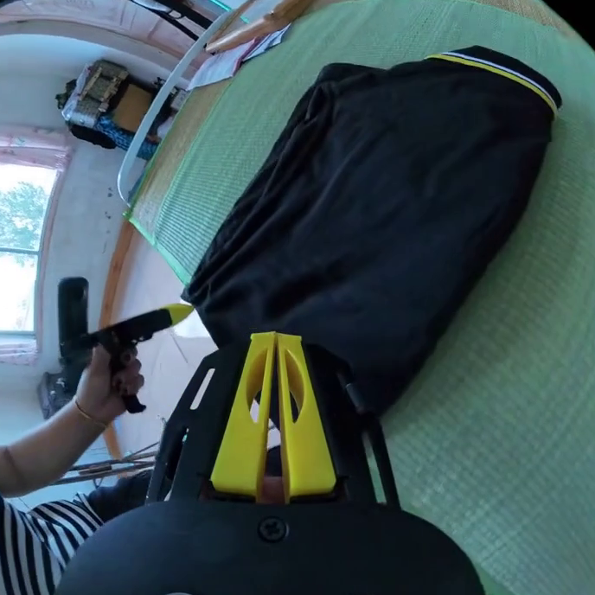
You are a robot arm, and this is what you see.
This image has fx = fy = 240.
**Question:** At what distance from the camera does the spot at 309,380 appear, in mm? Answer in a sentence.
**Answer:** The range from the camera to the spot at 309,380 is 88 millimeters.

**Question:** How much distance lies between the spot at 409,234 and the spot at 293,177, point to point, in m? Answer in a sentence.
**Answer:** The vector from the spot at 409,234 to the spot at 293,177 has a length of 0.188 meters.

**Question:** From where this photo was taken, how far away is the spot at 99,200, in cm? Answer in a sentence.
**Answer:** The camera is separated from the spot at 99,200 by 240.9 centimeters.

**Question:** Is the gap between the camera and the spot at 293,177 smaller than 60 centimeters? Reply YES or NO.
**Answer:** YES

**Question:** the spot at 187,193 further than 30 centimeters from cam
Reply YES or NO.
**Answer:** YES

